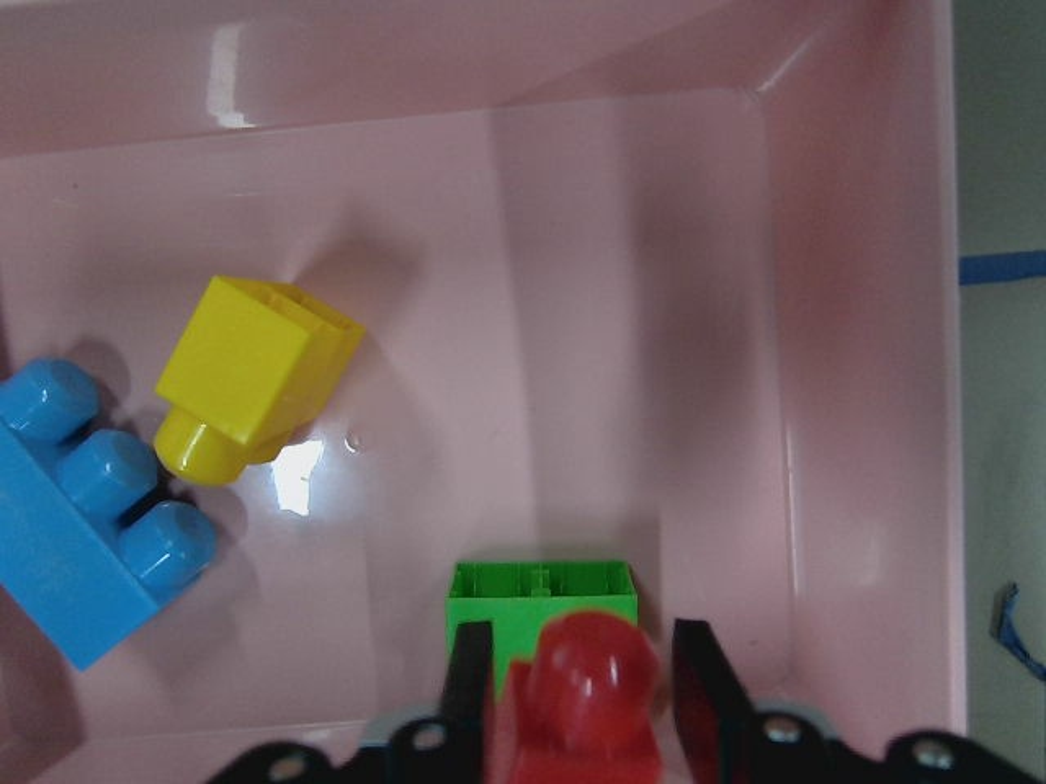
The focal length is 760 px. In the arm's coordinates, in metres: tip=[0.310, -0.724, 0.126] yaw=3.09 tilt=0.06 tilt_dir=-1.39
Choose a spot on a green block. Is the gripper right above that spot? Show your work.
Green block: pixel (517, 596)
Where the gripper would land: (582, 665)
Gap right in the picture ≈ -0.017 m
Gap up in the picture ≈ -0.017 m (measured parallel to the ground, though from here the point appears above the landing spot)
Picture right, in the arm's axes = (cos(yaw), sin(yaw)) = (cos(3.09), sin(3.09)) = (-0.999, 0.052)
Picture up, in the arm's axes = (-sin(yaw), cos(yaw)) = (-0.052, -0.999)
Move = gap right * picture right + gap up * picture up = -0.017 * (-0.999, 0.052) + (-0.017) * (-0.052, -0.999) = (0.018, 0.016) m
Target = tip + move = (0.310, -0.724) + (0.018, 0.016) = (0.328, -0.708) m
Distance to move = sqrt(0.018^2 + 0.016^2) = 0.024 m
Lined up (within 0.02 m)? 0.024 >= 0.02, so no
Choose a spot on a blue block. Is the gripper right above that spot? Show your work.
Blue block: pixel (92, 572)
Where the gripper would land: (582, 665)
Gap right in the picture ≈ -0.157 m
Gap up in the picture ≈ -0.002 m
Picture right, in the arm's axes = (cos(yaw), sin(yaw)) = (cos(3.09), sin(3.09)) = (-0.999, 0.052)
Picture up, in the arm's axes = (-sin(yaw), cos(yaw)) = (-0.052, -0.999)
Move = gap right * picture right + gap up * picture up = -0.157 * (-0.999, 0.052) + (-0.002) * (-0.052, -0.999) = (0.157, -0.006) m
Target = tip + move = (0.310, -0.724) + (0.157, -0.006) = (0.467, -0.730) m
Distance to move = sqrt(0.157^2 + (-0.006)^2) = 0.157 m
Lined up (within 0.02 m)? 0.157 >= 0.02, so no
